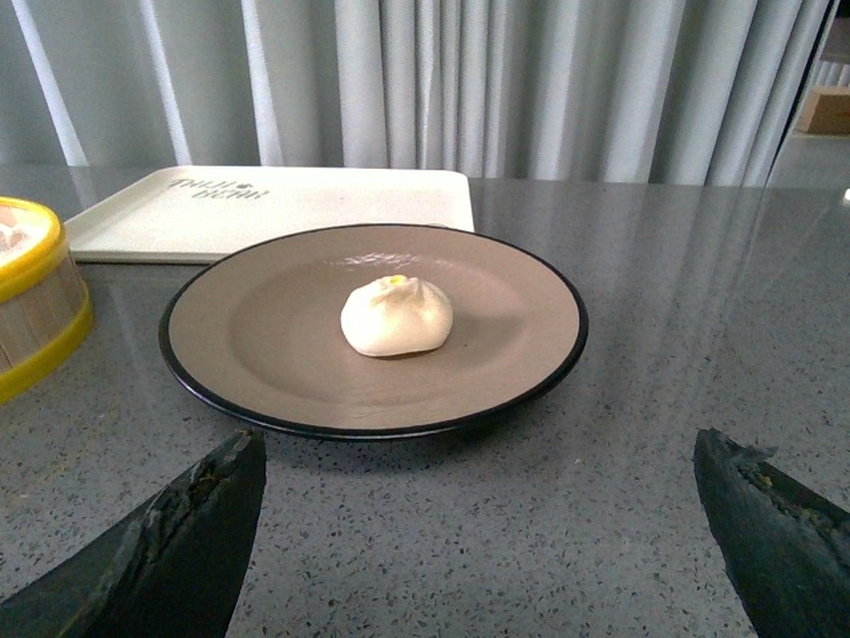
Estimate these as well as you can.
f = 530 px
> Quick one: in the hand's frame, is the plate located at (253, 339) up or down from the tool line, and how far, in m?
down 0.082 m
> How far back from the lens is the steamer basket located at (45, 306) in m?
0.305 m
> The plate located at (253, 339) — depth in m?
0.290 m
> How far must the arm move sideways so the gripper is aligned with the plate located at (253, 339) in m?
left 0.103 m
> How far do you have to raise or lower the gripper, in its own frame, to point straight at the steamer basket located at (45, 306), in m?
down 0.074 m
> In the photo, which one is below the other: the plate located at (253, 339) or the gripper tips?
the gripper tips
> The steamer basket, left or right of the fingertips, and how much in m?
left 0.230 m
